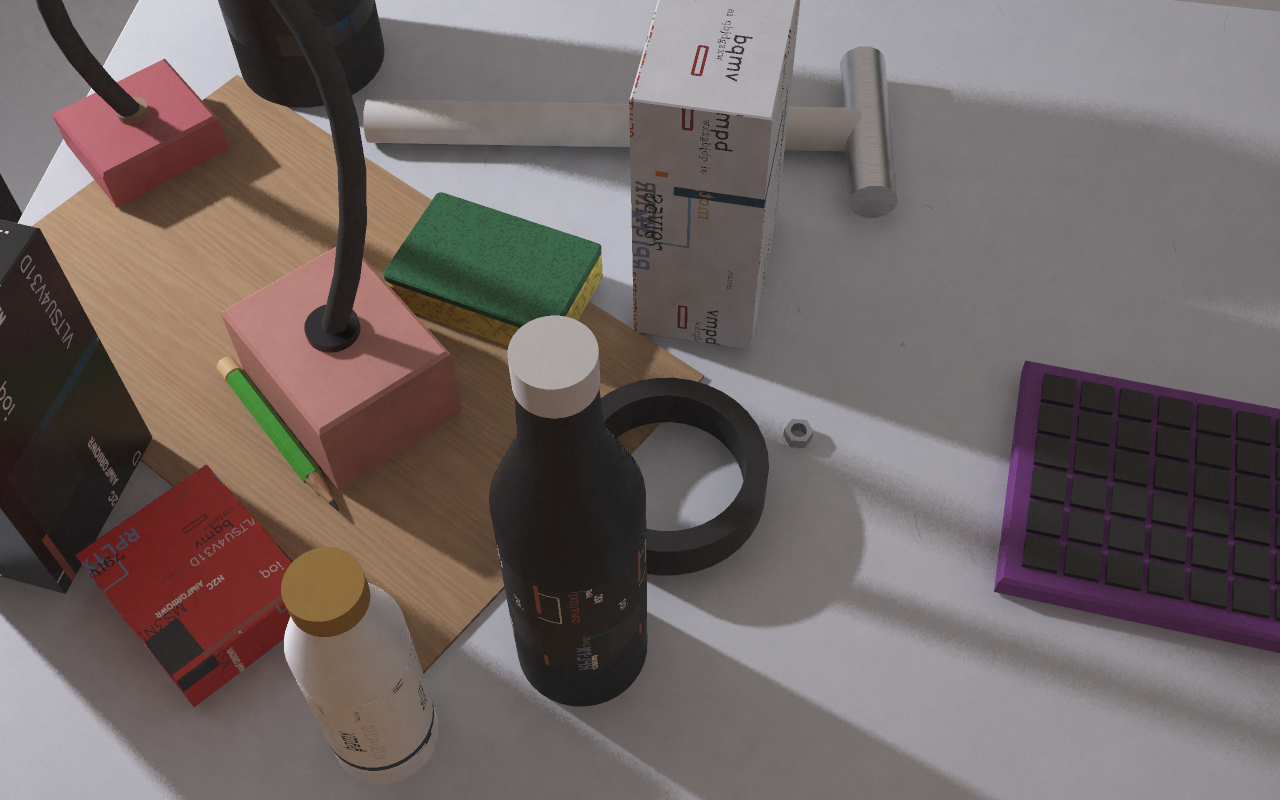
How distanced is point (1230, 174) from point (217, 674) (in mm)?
611

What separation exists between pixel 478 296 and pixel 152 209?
8.34 inches

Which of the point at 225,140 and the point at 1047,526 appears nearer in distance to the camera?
the point at 1047,526

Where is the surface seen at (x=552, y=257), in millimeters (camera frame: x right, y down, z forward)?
(-46, -75, 755)

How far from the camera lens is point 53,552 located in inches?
25.93

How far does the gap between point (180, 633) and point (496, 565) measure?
0.145 metres

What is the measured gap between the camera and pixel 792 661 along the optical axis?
2.161ft

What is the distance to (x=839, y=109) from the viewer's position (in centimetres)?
82.1

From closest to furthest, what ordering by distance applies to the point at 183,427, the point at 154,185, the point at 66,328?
the point at 66,328
the point at 183,427
the point at 154,185

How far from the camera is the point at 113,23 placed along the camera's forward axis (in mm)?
2255

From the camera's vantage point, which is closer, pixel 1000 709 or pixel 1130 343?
pixel 1000 709

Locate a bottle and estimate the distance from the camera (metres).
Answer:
(570, 523), 0.521 metres

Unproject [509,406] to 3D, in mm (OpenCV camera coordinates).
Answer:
(-67, 3, 735)

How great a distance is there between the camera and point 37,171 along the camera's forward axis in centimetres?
208.1

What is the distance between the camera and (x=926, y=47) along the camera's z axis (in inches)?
34.79

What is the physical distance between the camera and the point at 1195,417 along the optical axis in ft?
2.344

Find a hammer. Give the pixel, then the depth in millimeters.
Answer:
(611,127), 819 millimeters

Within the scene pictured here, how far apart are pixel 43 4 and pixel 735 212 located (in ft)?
1.180

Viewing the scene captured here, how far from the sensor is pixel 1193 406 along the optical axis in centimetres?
71.8
